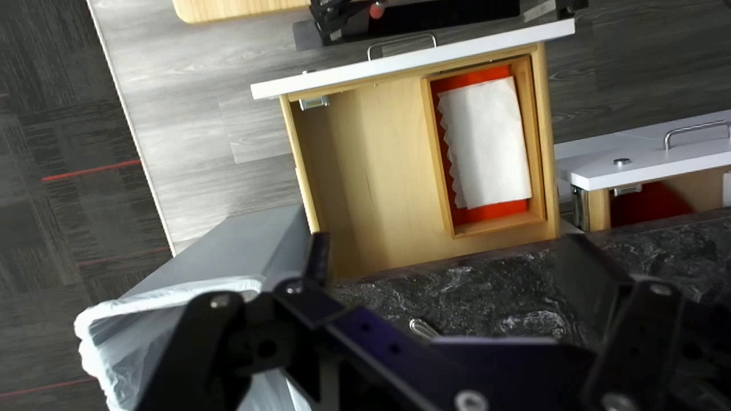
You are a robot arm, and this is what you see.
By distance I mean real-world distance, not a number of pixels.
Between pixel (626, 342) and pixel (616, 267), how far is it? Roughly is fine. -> About 5 cm
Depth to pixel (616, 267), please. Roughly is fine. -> About 13 cm
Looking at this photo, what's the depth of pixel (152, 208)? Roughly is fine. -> About 147 cm
